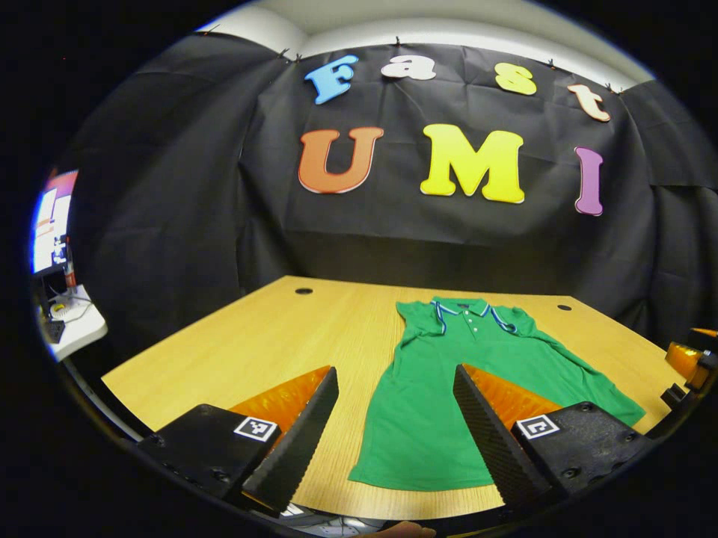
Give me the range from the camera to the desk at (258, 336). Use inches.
Approximately 16.3 inches
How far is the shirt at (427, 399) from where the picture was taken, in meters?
Approximately 0.258 meters
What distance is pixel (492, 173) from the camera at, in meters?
Approximately 0.620 meters
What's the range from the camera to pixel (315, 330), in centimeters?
Approximately 45.6 centimeters
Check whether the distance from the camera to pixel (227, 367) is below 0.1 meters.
No
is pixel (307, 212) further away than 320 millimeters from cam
Yes
